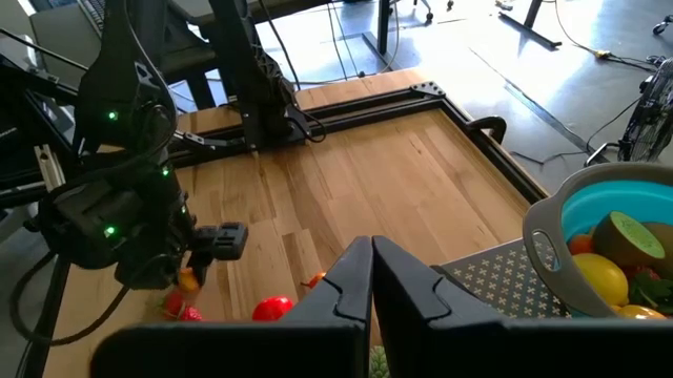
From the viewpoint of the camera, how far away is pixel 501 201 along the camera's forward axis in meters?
0.57

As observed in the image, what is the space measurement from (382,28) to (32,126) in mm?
2579

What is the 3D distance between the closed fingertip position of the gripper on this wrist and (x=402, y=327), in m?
0.04

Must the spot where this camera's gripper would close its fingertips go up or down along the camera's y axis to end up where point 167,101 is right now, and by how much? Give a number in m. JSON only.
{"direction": "up", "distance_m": 0.105}

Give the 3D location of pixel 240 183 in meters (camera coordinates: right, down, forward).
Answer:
(-0.188, -0.009, 0.618)

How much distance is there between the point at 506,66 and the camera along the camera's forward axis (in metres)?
2.62

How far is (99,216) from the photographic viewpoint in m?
0.29

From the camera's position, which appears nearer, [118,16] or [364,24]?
[118,16]

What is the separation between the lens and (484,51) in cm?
278.8

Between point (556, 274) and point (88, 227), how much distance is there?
37.4 cm

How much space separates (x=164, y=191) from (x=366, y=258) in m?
0.33

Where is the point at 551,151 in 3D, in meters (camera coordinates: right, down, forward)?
(1.188, -0.209, 1.932)

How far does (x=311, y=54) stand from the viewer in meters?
2.81

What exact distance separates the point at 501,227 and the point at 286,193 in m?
0.36

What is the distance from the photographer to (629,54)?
2.66 meters

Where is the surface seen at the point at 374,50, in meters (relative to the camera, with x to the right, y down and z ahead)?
(0.254, -1.127, 2.782)

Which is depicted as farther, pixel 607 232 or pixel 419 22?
pixel 419 22

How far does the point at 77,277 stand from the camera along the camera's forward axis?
0.49 meters

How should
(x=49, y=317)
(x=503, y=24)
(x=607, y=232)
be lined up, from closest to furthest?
(x=607, y=232) < (x=49, y=317) < (x=503, y=24)

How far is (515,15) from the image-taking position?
10.505 feet

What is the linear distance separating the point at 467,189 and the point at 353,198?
0.20m

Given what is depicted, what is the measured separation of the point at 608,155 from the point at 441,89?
1622 millimetres

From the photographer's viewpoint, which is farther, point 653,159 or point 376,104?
point 653,159

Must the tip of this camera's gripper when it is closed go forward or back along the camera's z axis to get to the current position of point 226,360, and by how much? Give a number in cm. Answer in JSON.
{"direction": "back", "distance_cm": 7.5}

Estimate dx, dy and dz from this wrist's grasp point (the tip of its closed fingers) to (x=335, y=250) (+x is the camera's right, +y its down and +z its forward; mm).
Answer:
(-22, 76, 405)

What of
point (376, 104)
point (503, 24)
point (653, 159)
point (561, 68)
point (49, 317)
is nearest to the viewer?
point (49, 317)

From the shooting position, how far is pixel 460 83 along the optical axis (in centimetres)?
246.3
